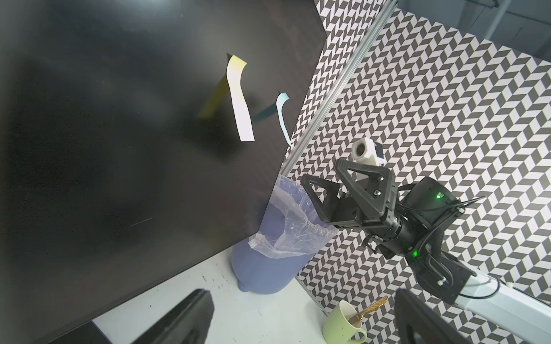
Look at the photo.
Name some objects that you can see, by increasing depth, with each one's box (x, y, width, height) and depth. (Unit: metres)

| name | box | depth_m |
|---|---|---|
| yellow paper strip | [226, 55, 29, 86] | 0.185 |
| light blue paper strip | [276, 93, 15, 53] | 0.275 |
| clear plastic bag | [249, 175, 90, 84] | 0.435 |
| blue trash bin | [230, 176, 108, 118] | 0.497 |
| light green mug | [322, 300, 45, 44] | 0.547 |

